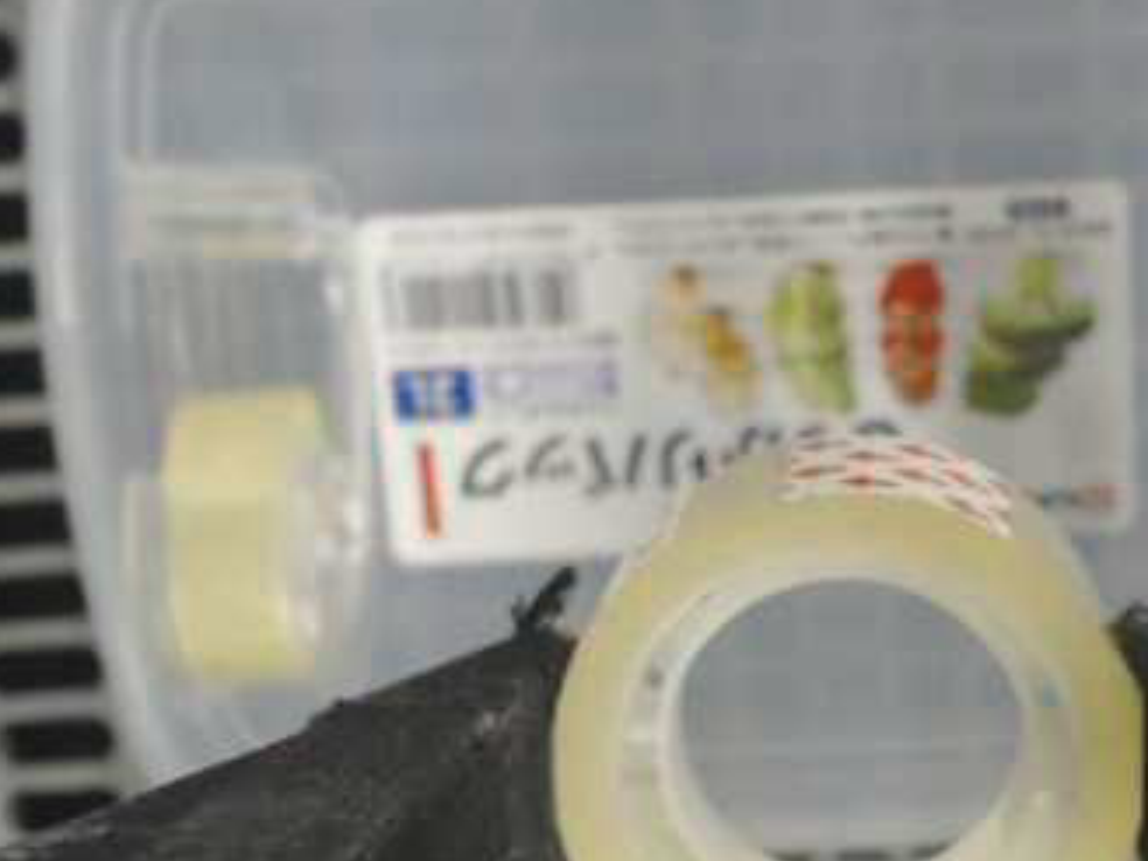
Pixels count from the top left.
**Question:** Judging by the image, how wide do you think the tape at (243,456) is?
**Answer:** 0.8 inches

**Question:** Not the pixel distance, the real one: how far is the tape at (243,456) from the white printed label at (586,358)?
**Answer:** 2.1 inches

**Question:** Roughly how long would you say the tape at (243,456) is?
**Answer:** 1.6 inches

